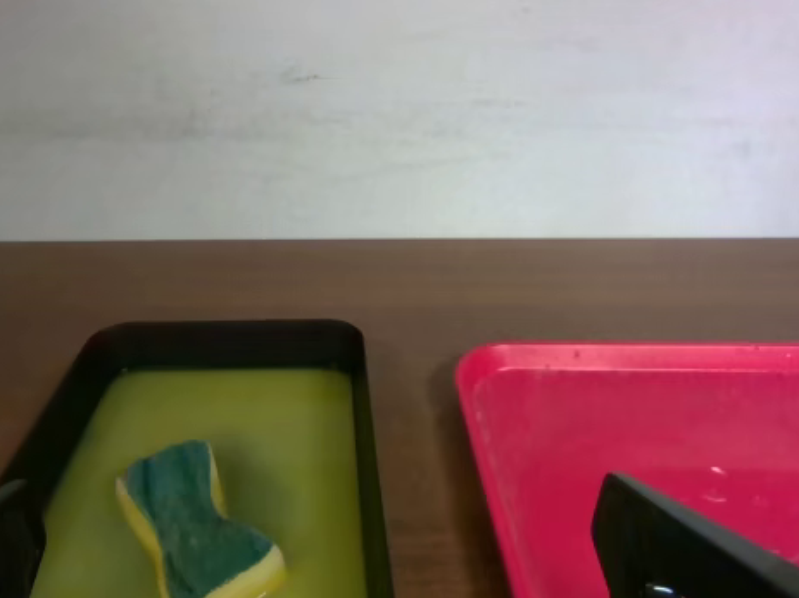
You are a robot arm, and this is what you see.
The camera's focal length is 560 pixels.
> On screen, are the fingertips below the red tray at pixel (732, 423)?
yes
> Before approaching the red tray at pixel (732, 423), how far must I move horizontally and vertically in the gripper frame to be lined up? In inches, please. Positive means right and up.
[+10.3, -5.8]
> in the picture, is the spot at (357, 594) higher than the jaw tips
no
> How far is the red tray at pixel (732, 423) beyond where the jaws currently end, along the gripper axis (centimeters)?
21.6
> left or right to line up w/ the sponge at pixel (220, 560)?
left
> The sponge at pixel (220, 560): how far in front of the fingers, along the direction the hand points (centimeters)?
10.2
